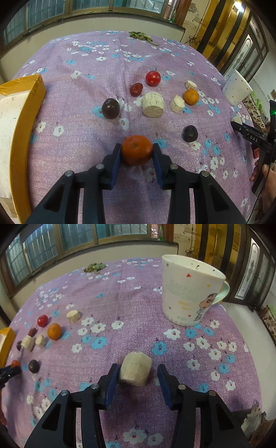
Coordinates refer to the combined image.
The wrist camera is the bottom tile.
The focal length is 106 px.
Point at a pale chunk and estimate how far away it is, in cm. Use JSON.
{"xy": [135, 370], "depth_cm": 10.3}
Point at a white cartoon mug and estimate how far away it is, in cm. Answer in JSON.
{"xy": [190, 291], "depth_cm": 11.0}
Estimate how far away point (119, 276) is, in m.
0.302
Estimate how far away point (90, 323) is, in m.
0.183
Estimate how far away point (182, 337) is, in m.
0.156
